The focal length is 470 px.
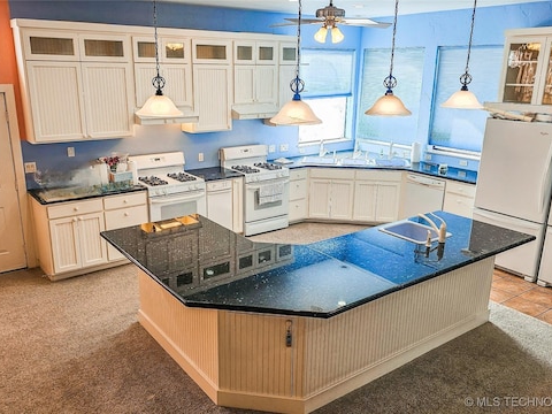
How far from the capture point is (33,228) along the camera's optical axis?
5.29m

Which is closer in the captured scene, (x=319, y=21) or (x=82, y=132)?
(x=319, y=21)

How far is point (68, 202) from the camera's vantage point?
16.0ft

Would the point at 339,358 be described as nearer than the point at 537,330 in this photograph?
Yes

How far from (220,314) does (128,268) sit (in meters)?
2.78

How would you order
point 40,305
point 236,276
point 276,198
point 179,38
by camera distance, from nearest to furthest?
point 236,276 → point 40,305 → point 179,38 → point 276,198

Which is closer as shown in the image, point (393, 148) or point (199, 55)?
point (199, 55)

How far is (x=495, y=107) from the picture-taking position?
17.9ft

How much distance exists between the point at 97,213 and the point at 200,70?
215 centimetres

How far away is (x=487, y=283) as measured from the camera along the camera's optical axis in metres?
4.24

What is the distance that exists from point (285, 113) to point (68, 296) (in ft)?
10.1

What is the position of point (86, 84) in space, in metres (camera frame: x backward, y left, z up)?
(-4.98, 2.03, 1.31)

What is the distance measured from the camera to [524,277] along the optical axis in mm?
5314

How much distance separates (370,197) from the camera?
6.75 metres

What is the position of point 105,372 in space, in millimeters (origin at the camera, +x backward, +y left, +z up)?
(-3555, 1309, -1265)

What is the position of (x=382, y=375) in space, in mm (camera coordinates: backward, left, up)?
(-3557, -812, -1286)

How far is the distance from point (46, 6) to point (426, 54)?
4951 millimetres

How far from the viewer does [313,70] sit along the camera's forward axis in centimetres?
725

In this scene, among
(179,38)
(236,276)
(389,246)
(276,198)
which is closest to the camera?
(236,276)

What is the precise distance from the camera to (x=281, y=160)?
698cm

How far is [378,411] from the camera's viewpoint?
3.18 m

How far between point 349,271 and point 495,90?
4.25 metres

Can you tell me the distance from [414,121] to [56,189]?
5.10 meters
